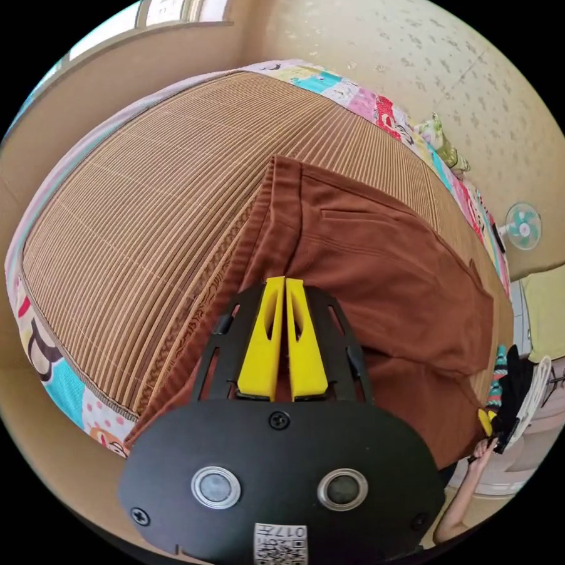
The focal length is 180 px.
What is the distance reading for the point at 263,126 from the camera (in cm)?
32.0

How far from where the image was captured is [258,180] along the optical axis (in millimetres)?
268

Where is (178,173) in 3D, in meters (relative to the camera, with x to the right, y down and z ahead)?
(-0.180, -0.186, 0.241)

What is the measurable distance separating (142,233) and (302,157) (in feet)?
1.07

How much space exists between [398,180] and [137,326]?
25.17 inches

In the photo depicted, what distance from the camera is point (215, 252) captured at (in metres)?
0.21

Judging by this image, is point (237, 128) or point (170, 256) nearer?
point (170, 256)

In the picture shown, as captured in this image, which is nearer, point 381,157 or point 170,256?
point 170,256

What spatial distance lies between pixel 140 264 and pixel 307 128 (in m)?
0.48

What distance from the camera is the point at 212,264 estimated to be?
203mm

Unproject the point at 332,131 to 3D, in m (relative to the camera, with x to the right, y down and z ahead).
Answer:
(0.138, -0.428, 0.380)

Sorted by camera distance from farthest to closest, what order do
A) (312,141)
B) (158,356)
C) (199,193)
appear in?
1. (312,141)
2. (199,193)
3. (158,356)

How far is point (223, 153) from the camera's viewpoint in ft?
0.90

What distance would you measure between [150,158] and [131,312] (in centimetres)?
28.7

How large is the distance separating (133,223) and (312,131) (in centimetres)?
45.6

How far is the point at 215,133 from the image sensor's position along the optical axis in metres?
0.28

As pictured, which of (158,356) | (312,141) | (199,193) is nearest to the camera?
(158,356)

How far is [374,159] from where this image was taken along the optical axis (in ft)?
1.25

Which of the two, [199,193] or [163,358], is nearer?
[163,358]

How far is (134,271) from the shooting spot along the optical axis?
0.617 ft

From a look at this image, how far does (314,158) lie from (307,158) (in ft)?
0.05

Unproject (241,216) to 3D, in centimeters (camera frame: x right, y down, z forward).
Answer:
(-5.9, -9.3, 23.8)

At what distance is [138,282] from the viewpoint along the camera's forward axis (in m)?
0.19
